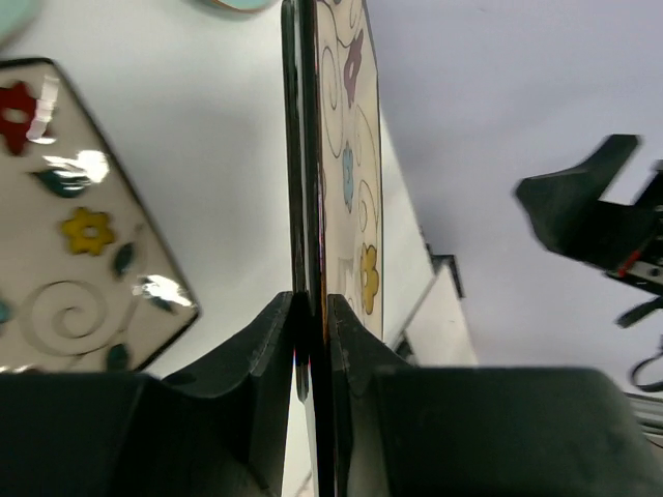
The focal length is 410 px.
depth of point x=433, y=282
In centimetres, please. 70.3
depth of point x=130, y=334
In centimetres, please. 29.0
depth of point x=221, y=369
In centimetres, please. 7.9
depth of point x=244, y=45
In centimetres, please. 39.2
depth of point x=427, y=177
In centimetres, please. 67.2
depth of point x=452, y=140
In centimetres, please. 61.3
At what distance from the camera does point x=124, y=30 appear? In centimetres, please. 30.3
